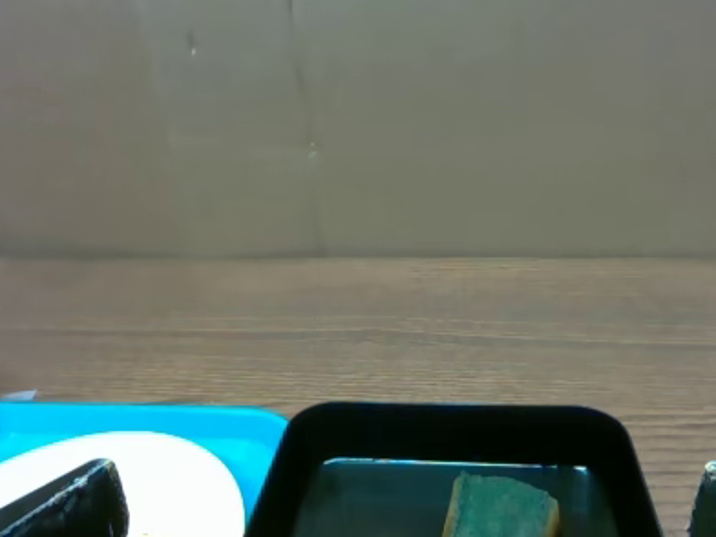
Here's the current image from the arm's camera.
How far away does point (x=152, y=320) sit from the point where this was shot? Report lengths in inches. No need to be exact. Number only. 22
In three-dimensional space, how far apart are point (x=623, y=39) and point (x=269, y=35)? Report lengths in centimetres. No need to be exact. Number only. 32
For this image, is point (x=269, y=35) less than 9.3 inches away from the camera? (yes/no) No
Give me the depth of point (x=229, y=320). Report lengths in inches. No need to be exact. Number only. 21
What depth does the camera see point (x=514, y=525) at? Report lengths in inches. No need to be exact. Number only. 11
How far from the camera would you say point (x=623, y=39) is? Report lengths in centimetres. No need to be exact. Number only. 50
